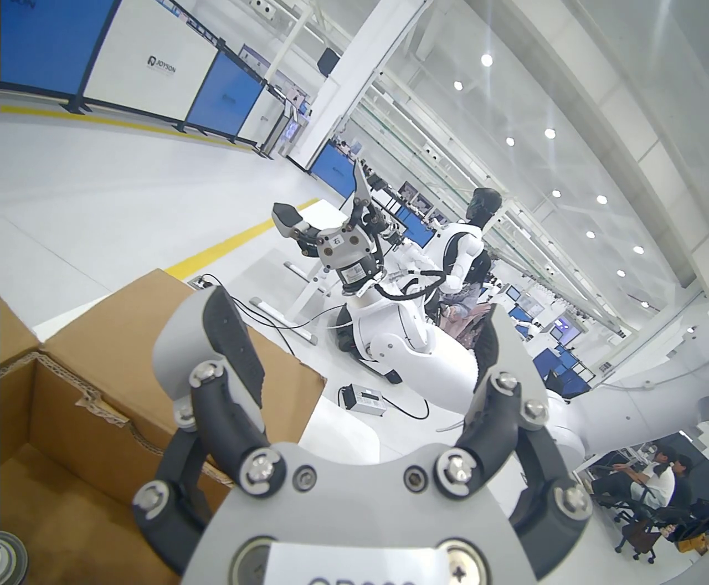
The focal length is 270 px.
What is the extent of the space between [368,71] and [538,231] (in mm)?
6879

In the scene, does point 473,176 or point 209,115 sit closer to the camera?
point 209,115

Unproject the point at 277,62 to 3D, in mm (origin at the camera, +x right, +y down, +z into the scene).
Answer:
(-2123, -5755, 6328)

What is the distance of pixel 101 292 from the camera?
3.388 ft

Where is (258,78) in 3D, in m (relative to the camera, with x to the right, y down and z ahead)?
(-1.562, -3.201, 3.809)

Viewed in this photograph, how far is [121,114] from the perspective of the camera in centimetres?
234.3

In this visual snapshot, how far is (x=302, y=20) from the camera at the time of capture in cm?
607.1

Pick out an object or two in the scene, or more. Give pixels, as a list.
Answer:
- box floor (67,498)

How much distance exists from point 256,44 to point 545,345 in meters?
10.184

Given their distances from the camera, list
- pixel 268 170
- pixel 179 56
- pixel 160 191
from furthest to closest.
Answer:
pixel 268 170, pixel 179 56, pixel 160 191

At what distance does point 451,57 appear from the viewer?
7214 mm

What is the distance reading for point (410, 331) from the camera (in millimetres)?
371

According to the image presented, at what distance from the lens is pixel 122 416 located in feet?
0.667

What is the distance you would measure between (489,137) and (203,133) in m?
8.077

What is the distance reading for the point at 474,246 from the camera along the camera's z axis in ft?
5.278

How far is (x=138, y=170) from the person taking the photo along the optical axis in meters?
1.891

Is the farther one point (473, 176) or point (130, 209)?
point (473, 176)

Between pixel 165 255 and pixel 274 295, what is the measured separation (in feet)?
2.230
